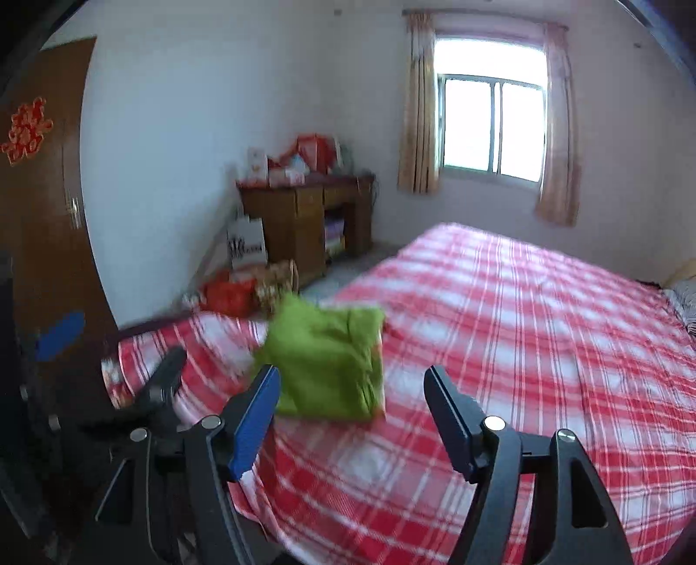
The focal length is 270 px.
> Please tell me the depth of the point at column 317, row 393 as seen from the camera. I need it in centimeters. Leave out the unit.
37.1
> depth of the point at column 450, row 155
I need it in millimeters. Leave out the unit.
1997
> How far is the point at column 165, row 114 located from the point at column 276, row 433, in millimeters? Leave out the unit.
1815
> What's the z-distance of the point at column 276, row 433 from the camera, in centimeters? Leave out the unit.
34.0
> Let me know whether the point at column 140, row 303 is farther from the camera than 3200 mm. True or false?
false
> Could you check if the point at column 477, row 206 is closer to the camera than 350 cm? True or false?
true
